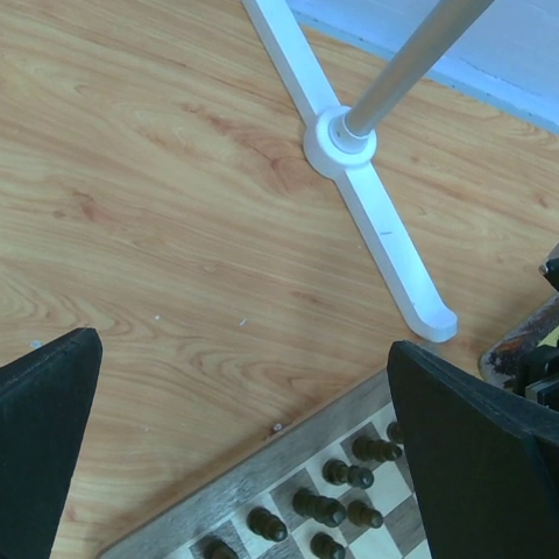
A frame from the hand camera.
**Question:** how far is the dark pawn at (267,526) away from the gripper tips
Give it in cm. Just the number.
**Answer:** 20

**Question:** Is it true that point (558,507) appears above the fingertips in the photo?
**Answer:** no

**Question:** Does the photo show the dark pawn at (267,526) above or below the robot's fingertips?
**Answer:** below

